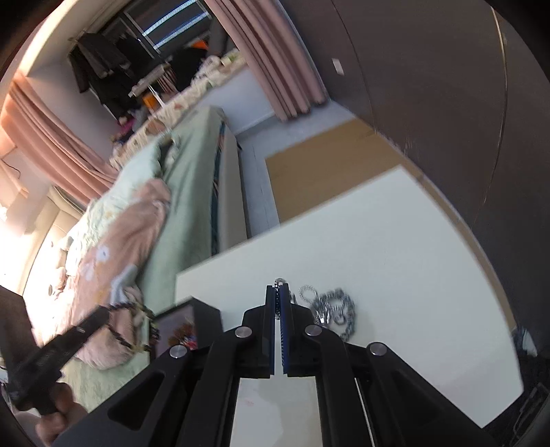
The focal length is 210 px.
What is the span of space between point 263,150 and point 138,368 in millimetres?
1437

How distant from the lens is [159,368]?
0.053 m

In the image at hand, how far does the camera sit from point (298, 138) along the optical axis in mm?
1306

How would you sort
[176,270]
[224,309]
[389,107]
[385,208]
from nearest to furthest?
[385,208] < [224,309] < [176,270] < [389,107]

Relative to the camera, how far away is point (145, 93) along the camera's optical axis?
1265 millimetres

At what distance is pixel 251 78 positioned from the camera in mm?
1265

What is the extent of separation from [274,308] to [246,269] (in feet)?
0.724

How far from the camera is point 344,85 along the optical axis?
1.017 m

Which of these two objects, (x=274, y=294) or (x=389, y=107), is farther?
(x=389, y=107)

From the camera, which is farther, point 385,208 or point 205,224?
point 205,224

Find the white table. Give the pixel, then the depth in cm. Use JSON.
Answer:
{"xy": [395, 240], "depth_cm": 22.8}

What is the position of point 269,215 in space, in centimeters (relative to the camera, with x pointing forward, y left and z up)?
(103.5, 2.7, 9.8)

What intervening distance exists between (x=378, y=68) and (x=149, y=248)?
3.457 feet

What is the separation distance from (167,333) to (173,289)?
4.85 inches

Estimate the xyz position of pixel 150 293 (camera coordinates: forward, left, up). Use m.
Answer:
(0.405, 0.283, -0.132)

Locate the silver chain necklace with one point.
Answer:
[329, 309]

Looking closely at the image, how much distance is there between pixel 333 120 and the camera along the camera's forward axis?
1254mm

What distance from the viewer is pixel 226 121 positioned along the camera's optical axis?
1467 millimetres

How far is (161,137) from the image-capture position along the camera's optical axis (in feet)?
2.825
